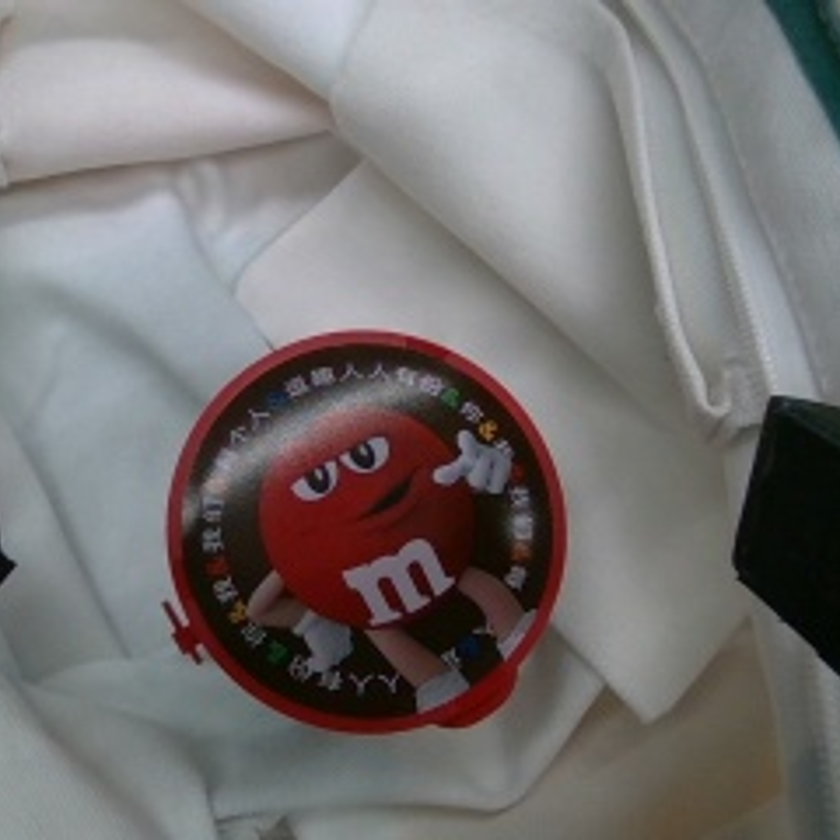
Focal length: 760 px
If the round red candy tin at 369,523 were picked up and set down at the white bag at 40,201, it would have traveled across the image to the left.
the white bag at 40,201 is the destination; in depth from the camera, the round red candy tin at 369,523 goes farther
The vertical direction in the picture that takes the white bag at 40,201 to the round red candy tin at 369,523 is down.
